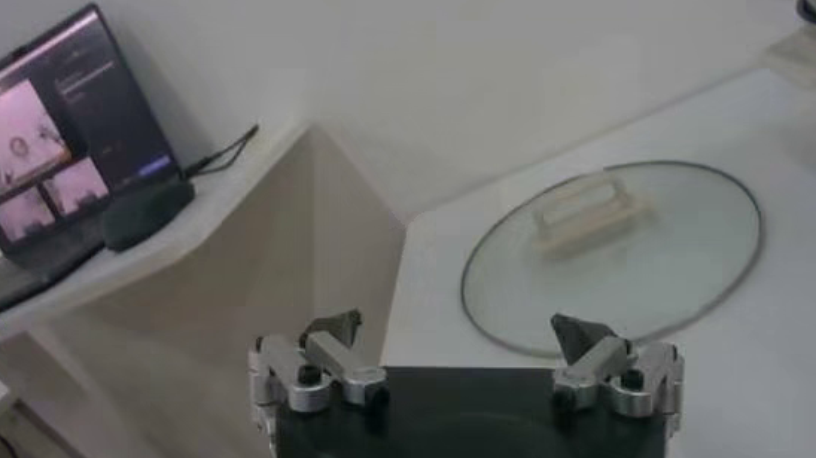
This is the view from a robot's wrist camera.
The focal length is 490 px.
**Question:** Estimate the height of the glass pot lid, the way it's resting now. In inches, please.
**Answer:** 2.2in.

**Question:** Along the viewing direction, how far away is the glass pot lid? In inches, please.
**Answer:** 16.9in.

